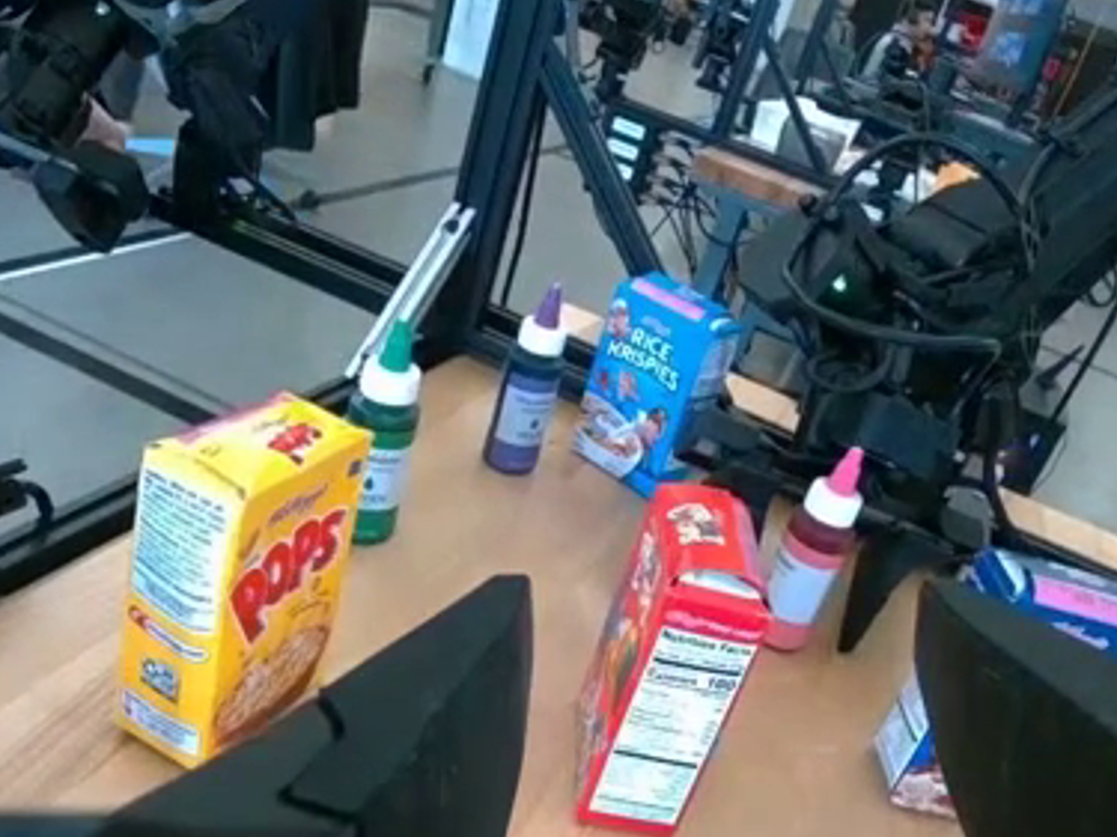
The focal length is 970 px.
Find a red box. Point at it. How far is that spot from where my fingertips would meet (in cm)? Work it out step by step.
Where the fingertips would meet: at (738, 619), depth ≈ 10.9 cm
Red box: at (686, 627), depth ≈ 33.8 cm
Ahead = object depth − fingertip depth = 33.8 − 10.9 = 22.9 cm
Right of the fingertips ≈ 0.4 cm
Down from the fingertips ≈ 4.2 cm
Total distance = √(ahead² + right² + down²) = √(22.9² + 0.4² + 4.2²) = 23.3 cm
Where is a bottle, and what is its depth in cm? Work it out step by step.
Pixel: (534, 370)
Edge pixels: (506, 473), (558, 283)
Apparent size = √((558 − 506)² + (473 − 283)²) = 197 px
Real size ≈ 12.1 cm
Depth = focal length × real size / apparent size = 970 × 12.1 / 197 = 59.6 cm
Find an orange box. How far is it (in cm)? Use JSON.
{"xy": [248, 481], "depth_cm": 30.7}
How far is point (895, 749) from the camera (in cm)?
45.4
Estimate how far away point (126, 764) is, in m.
0.347
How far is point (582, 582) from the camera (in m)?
0.529
